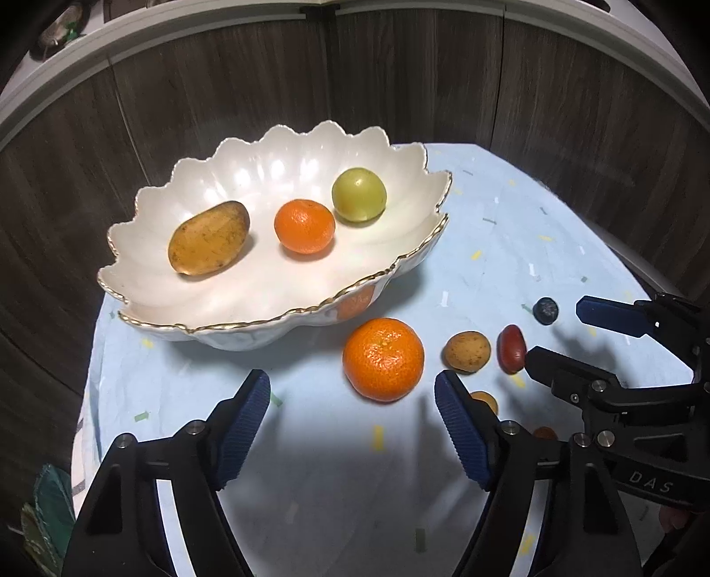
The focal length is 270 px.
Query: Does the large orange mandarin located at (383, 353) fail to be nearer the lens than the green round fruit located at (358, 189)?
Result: No.
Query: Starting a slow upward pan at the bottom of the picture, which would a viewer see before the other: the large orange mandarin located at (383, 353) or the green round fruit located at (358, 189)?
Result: The large orange mandarin.
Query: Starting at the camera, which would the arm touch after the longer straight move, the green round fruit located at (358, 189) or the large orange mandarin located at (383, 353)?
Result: The green round fruit.
